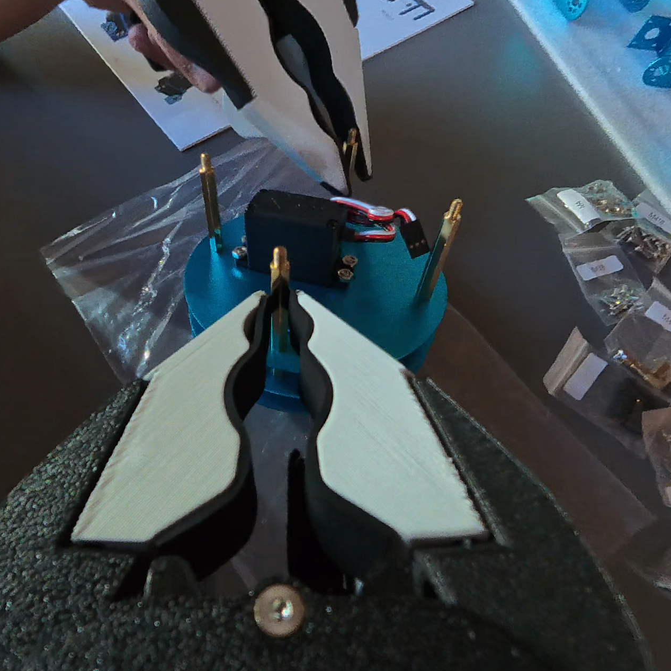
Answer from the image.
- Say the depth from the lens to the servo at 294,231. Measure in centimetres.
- 17.5 centimetres
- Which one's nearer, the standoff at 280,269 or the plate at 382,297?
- the standoff
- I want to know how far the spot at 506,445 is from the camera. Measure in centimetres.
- 23.0 centimetres
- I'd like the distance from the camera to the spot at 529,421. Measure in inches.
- 9.3 inches
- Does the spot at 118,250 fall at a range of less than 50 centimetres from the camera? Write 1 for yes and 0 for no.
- 1
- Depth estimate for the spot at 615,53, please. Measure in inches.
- 14.2 inches
